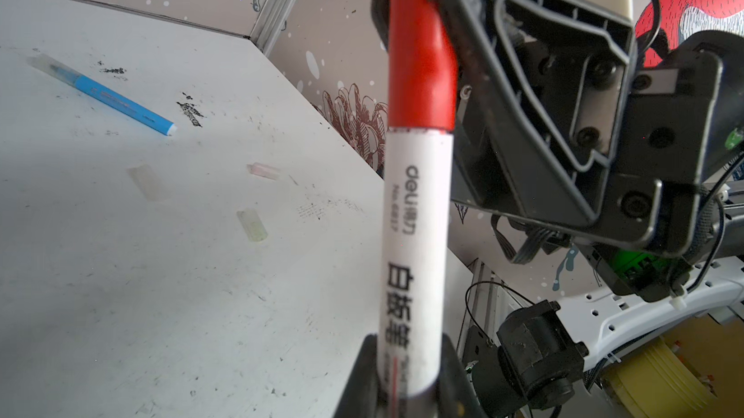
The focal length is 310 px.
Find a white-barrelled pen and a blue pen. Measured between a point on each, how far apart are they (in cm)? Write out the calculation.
White-barrelled pen: pixel (416, 236), depth: about 6.4 cm
Blue pen: pixel (113, 98), depth: about 34.1 cm
Gap across the image: about 34.2 cm
Depth gap = 34.1 - 6.4 = 27.7 cm
Straight-line distance = sqrt(gap across the image^2 + depth gap^2) = sqrt(34.2^2 + 27.7^2) = 44.0 cm
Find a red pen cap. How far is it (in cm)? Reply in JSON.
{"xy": [420, 49], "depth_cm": 6.1}
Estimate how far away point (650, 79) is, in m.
0.108
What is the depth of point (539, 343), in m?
0.330
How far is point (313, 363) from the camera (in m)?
0.297
